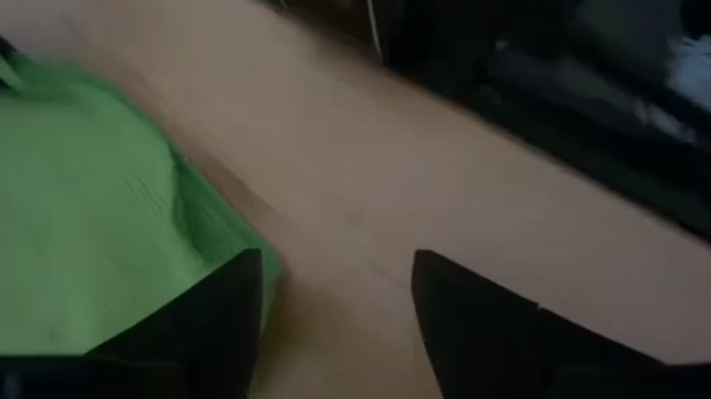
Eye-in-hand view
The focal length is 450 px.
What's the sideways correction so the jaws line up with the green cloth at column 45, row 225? 11.4 cm to the left
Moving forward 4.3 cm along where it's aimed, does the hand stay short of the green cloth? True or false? true
